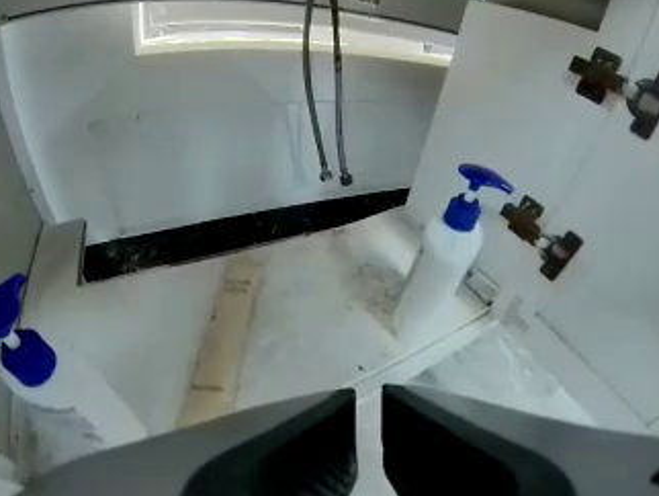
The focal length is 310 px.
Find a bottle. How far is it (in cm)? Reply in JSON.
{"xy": [453, 238], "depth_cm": 26.0}
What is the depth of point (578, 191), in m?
0.28
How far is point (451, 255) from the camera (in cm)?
25.5
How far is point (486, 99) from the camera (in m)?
0.36
